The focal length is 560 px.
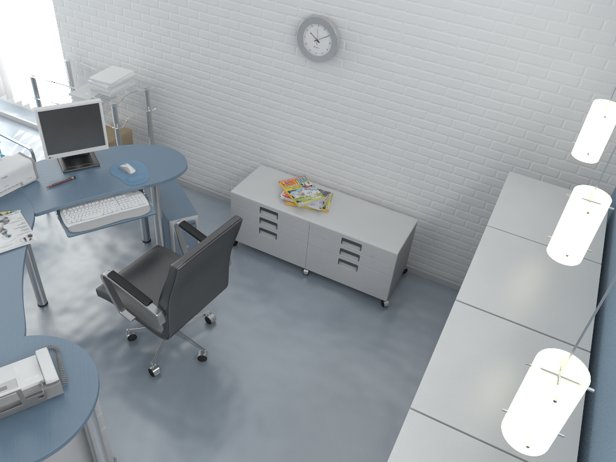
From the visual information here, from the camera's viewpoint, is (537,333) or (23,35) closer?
(537,333)

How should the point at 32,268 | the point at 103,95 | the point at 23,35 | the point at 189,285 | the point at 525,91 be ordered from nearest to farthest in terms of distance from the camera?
the point at 189,285, the point at 525,91, the point at 32,268, the point at 103,95, the point at 23,35

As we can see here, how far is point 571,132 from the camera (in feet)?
10.1

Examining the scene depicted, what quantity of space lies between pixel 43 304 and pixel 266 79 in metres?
2.05

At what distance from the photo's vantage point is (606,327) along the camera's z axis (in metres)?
2.15

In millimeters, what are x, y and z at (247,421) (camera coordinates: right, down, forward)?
(-328, 1029, 3041)

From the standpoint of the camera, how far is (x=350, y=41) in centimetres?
338

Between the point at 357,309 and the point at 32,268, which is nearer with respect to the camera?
the point at 32,268

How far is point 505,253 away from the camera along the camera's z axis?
2.52 meters

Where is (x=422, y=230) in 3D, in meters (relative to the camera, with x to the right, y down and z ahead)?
(0.80, 0.00, 3.88)

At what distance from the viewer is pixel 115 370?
323 centimetres

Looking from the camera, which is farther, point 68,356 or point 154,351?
point 154,351

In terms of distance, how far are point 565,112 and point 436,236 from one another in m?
1.18

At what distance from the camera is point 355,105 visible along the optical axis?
3.60 metres

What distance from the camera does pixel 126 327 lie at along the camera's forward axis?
11.4ft

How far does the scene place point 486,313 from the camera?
7.24 ft

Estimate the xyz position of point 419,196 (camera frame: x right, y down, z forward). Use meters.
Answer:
(0.74, -0.23, 3.74)

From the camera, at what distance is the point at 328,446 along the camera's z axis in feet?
9.72

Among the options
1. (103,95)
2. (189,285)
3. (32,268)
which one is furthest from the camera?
(103,95)

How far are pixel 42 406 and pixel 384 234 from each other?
2.21m

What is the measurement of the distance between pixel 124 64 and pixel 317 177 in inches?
69.1

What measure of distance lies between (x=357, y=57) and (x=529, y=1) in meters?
1.02

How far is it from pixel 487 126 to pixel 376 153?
2.45ft
